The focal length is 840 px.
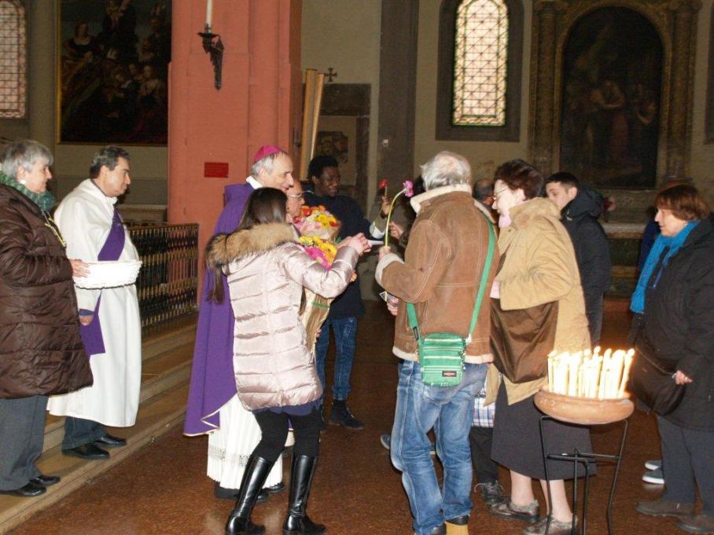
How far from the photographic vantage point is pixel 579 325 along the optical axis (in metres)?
3.87

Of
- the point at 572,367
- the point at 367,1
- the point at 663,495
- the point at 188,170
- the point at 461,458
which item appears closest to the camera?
the point at 572,367

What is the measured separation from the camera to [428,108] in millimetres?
16547

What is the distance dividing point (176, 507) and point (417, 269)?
6.63ft

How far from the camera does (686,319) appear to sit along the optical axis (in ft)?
13.6

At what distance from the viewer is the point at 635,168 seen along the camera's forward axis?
16.7 m

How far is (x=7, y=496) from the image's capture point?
166 inches

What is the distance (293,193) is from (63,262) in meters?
1.28

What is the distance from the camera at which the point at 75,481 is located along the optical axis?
470cm

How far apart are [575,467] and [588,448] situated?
0.65m

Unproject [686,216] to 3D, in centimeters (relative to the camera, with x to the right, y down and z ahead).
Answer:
(169, -26, 432)

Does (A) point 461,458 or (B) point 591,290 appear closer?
(A) point 461,458

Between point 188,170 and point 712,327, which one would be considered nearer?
point 712,327

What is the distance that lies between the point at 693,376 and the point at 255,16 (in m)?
6.25

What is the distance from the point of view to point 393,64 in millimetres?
14992

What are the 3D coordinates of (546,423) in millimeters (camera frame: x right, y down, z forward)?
(880, 725, 3906)

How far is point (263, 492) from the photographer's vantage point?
4.64m

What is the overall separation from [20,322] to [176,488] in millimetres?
1430

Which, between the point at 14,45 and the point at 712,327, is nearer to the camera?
the point at 712,327

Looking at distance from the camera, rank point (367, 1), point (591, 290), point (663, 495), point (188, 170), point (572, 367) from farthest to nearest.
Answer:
point (367, 1), point (188, 170), point (591, 290), point (663, 495), point (572, 367)

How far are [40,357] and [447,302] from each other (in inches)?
77.1

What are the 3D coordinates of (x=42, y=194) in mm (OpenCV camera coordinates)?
(-1597, -371, 4258)

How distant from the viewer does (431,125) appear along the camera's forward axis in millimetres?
16500
